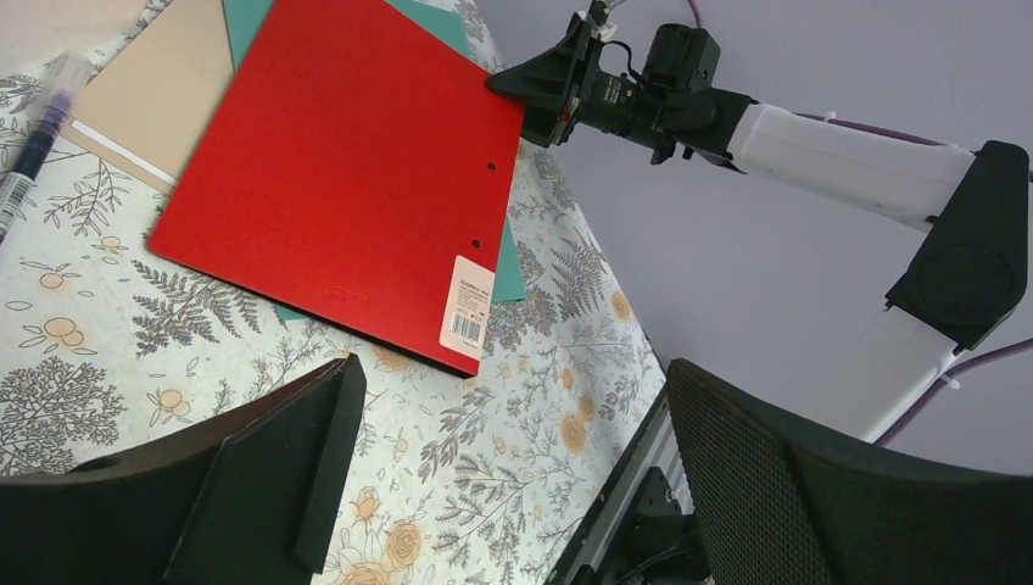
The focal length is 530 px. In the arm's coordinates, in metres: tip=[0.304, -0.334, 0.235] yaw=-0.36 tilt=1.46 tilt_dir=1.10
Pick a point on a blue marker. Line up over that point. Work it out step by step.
Blue marker: at (70, 70)
Spot straight below the gripper: (213, 476)
Error right in the picture ≈ -0.138 m
Error up in the picture ≈ 0.196 m
Picture right, in the arm's axes = (cos(yaw), sin(yaw)) = (cos(-0.36), sin(-0.36)) = (0.936, -0.352)
Picture up, in the arm's axes = (-sin(yaw), cos(yaw)) = (0.352, 0.936)
Move = error right · picture right + error up · picture up = -0.138 · (0.936, -0.352) + 0.196 · (0.352, 0.936) = (-0.060, 0.232) m
New position = tip + move = (0.304, -0.334) + (-0.060, 0.232) = (0.244, -0.102) m
Length of the move = √((-0.060)² + 0.232²) = 0.240 m
Lined up already (within 0.02 m)? 0.240 ≥ 0.02, so no
